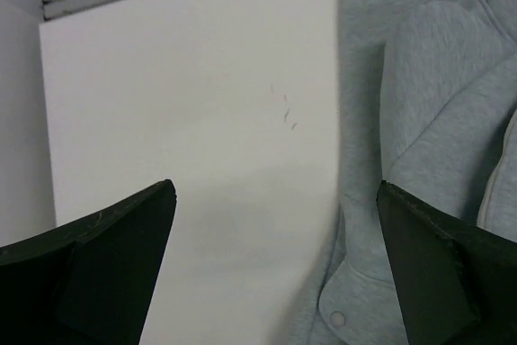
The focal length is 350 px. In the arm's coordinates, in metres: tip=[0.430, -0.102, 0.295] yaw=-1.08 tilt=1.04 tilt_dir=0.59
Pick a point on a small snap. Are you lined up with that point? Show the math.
Small snap: at (338, 320)
Where the gripper would land if it went straight down: (324, 197)
Gap right in the picture ≈ 0.014 m
Gap up in the picture ≈ -0.133 m
Picture right, in the arm's axes = (cos(yaw), sin(yaw)) = (cos(-1.08), sin(-1.08)) = (0.471, -0.882)
Picture up, in the arm's axes = (-sin(yaw), cos(yaw)) = (0.882, 0.471)
Move = gap right × picture right + gap up × picture up = 0.014 × (0.471, -0.882) + (-0.133) × (0.882, 0.471) = (-0.111, -0.075) m
Goal = tip + move = (0.430, -0.102) + (-0.111, -0.075) = (0.319, -0.177) m
Length of the move = √((-0.111)² + (-0.075)²) = 0.134 m
Lined up (within 0.02 m)? 0.134 ≥ 0.02, so no
